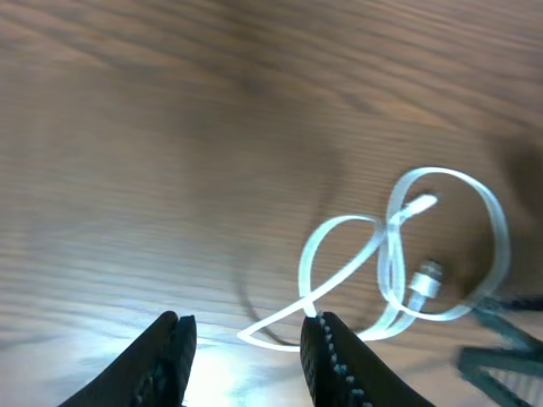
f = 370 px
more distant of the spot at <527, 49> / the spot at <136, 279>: the spot at <527, 49>
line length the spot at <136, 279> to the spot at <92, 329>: 4.3 centimetres
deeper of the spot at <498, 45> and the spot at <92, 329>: the spot at <498, 45>
